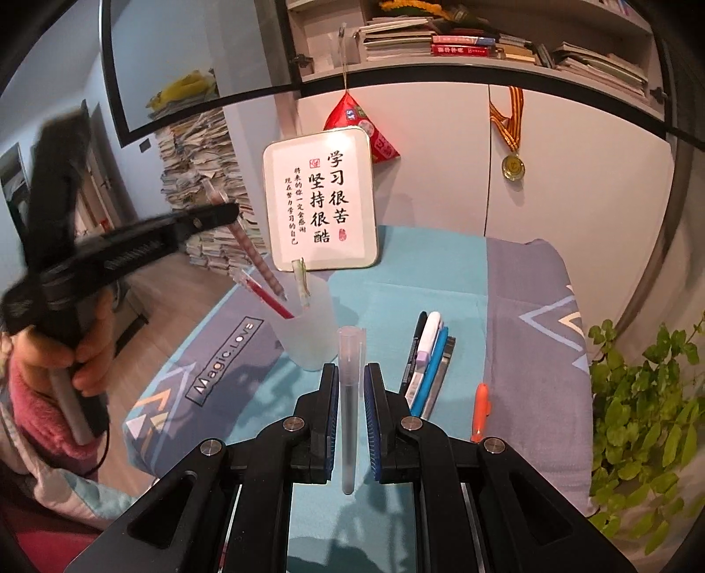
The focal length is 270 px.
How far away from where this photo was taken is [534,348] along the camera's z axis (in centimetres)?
28.7

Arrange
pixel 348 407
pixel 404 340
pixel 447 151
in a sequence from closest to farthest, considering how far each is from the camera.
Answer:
pixel 348 407
pixel 404 340
pixel 447 151

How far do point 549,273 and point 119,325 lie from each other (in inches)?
71.51

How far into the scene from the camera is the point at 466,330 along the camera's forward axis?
331 mm

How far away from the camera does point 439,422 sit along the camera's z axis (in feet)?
0.819

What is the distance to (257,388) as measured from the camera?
313 mm

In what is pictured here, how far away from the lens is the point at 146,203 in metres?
2.139

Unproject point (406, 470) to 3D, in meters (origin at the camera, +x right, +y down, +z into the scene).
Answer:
(0.016, 0.049, 0.067)

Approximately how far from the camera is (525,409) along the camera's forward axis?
23.5 cm

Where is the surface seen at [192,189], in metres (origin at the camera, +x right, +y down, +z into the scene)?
(-0.820, -0.581, 1.154)

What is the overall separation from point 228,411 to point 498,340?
1.153ft

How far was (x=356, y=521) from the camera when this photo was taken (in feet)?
0.612

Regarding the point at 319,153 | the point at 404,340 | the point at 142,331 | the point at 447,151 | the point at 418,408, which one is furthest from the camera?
the point at 142,331

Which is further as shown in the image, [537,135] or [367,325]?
[537,135]

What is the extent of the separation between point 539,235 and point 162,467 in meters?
0.892

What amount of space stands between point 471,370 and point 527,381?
0.072 meters

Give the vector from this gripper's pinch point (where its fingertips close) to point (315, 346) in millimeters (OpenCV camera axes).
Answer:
(-39, 14, 170)

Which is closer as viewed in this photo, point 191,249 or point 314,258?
point 314,258

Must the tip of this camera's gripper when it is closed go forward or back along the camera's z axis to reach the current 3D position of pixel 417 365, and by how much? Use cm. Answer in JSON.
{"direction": "forward", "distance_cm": 16.4}

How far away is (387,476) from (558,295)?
424 mm

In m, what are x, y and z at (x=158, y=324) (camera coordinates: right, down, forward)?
(-1.112, 0.136, 1.294)

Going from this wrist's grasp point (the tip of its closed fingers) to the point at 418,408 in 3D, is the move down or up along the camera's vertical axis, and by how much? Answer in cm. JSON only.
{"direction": "down", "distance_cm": 7.4}

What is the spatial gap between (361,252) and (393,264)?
0.058 metres

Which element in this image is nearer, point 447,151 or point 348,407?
point 348,407

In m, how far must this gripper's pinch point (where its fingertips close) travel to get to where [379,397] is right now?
0.037

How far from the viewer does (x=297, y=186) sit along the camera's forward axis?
435 mm

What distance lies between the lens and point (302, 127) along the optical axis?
0.676 m
